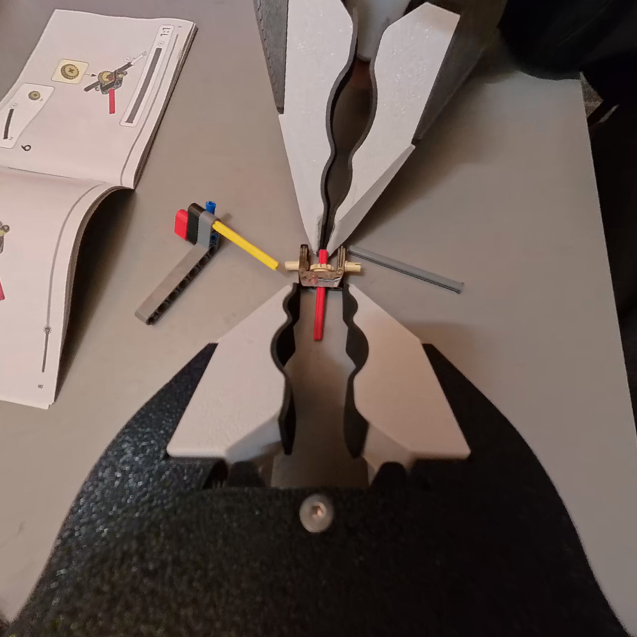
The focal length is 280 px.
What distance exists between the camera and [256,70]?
0.635ft

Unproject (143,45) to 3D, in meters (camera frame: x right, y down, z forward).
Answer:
(-0.121, -0.190, 0.198)

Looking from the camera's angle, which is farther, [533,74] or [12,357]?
[533,74]

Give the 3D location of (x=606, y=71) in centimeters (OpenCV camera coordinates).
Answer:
(19.3, -16.5, 18.8)

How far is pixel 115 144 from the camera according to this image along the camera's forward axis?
0.17 m

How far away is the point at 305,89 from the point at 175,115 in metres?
0.12

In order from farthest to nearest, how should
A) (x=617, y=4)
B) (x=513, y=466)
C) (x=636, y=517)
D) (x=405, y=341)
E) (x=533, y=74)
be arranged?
(x=533, y=74)
(x=617, y=4)
(x=636, y=517)
(x=405, y=341)
(x=513, y=466)

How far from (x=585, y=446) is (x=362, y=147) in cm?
17.2

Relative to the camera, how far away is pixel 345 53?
107 mm

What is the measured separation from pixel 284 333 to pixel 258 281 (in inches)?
2.49

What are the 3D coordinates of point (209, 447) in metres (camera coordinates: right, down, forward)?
(-0.025, 0.029, 0.064)

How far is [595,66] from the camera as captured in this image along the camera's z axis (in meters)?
0.19

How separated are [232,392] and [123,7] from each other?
1.003 feet

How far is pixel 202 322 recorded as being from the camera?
0.494 feet

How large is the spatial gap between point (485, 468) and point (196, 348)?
0.13m

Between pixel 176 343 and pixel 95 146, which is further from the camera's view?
pixel 95 146

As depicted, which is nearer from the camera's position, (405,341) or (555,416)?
(405,341)

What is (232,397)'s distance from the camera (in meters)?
0.08

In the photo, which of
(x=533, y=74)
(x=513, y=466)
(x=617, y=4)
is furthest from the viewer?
(x=533, y=74)

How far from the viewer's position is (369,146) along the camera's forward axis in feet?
0.40

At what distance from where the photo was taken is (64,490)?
0.429 feet

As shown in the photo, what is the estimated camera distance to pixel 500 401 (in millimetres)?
139
